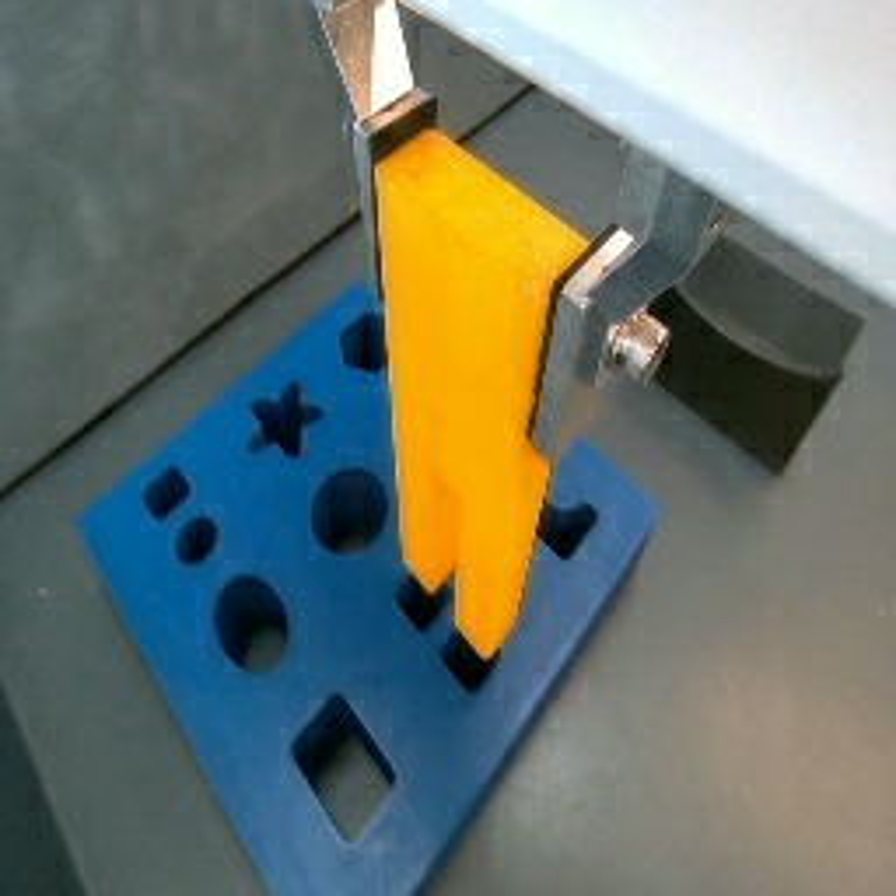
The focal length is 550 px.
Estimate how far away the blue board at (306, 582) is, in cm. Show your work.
Actual size ≈ 23.5 cm
Opposite edges: (140, 465), (521, 733)
Size in pixels = √((521 - 140)² + (733 - 465)²) = 466 px
Distance = focal length × actual size / size in pixels = 550 × 23.5 / 466 = 27.7 cm
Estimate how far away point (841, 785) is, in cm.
27.4
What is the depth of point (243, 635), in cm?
30.5
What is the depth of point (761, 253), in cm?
46.8
